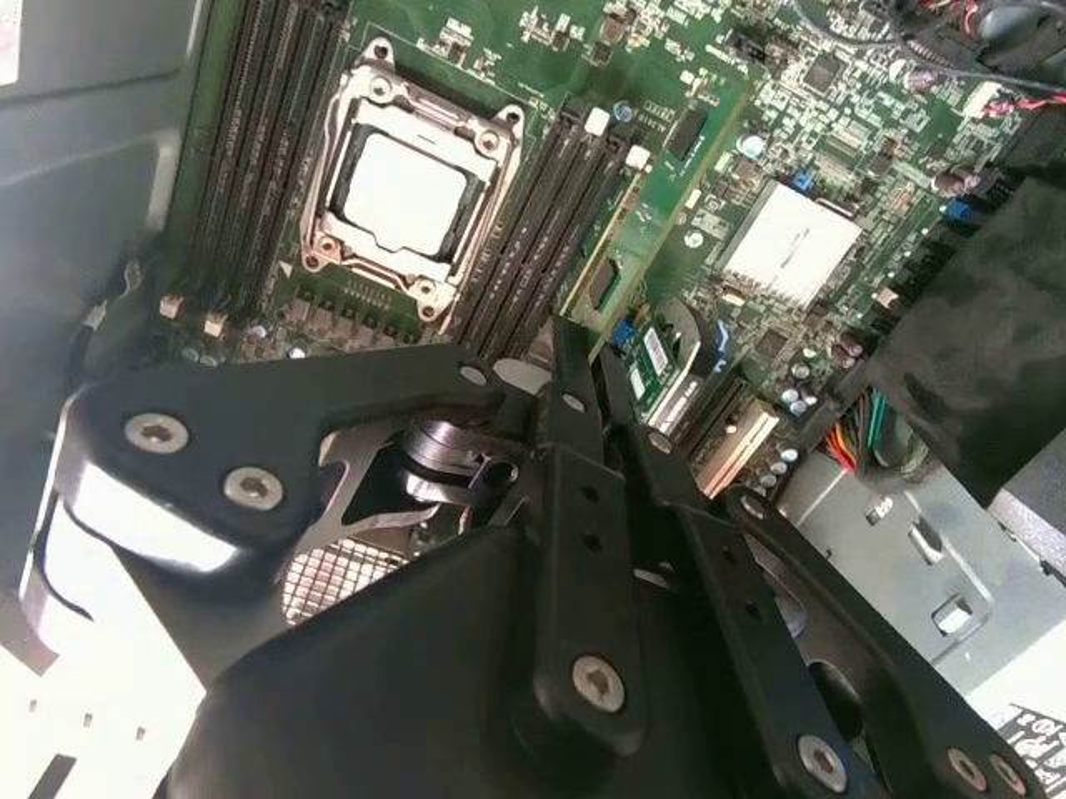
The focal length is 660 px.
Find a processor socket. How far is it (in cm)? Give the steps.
Position in the image: (412, 178)
Endpoints: (363, 275), (441, 98)
Apparent span = √((441 - 363)² + (275 - 98)²) = 193 px
Physical span ≈ 8.2 cm
Distance from the camera = focal length · physical span / apparent span = 660 · 8.2 / 193 = 28.0 cm
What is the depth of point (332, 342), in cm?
31.6
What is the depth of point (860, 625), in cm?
10.1
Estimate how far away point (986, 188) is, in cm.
26.8
